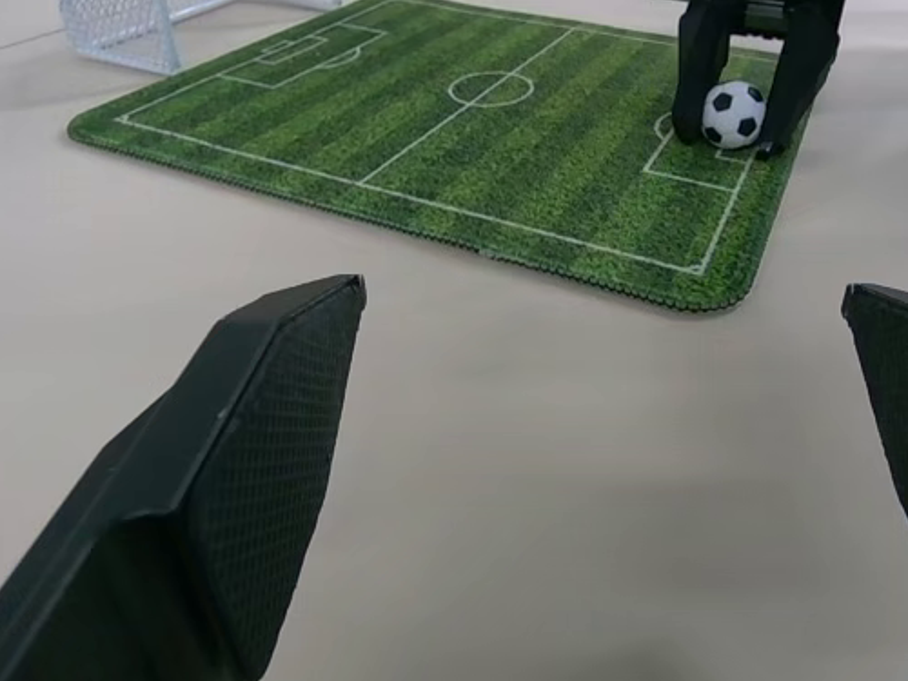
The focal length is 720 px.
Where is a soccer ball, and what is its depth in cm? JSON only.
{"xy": [734, 104], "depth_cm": 24.1}
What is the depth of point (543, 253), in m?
0.192
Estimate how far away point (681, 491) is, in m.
0.132
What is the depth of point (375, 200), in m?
0.213
